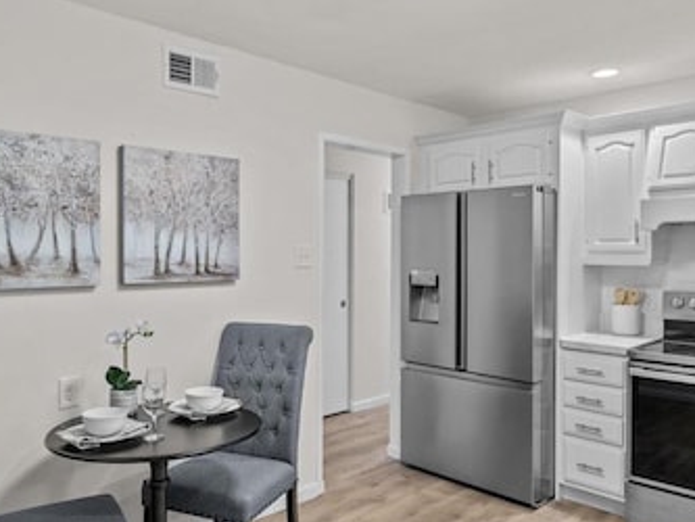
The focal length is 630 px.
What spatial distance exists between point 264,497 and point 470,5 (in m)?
2.21

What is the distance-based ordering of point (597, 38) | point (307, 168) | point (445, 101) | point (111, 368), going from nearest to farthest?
point (111, 368) → point (597, 38) → point (307, 168) → point (445, 101)

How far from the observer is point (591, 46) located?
3184 mm

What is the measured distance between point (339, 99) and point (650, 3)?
176 centimetres

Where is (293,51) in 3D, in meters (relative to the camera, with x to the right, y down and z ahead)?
(-0.28, -1.09, 3.24)

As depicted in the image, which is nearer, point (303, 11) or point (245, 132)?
point (303, 11)

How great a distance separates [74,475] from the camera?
2.64m

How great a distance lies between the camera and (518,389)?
3.59 m

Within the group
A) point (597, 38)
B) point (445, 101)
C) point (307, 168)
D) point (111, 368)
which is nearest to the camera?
point (111, 368)

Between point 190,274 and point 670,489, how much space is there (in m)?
2.60

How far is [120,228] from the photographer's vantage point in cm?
275

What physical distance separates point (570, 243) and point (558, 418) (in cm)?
103

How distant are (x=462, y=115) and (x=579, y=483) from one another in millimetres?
2640

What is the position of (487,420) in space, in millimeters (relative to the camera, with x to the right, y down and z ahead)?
(824, 942, 3721)

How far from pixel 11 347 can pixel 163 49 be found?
4.86 ft

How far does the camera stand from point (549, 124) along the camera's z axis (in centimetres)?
367

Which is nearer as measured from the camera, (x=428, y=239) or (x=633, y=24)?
(x=633, y=24)

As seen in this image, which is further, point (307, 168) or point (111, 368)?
point (307, 168)

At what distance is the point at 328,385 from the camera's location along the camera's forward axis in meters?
5.35

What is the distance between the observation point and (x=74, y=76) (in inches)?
103

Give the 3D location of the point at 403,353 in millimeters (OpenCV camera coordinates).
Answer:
(372, 616, 4175)

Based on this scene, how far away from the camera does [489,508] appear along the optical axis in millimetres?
3552

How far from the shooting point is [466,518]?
340cm
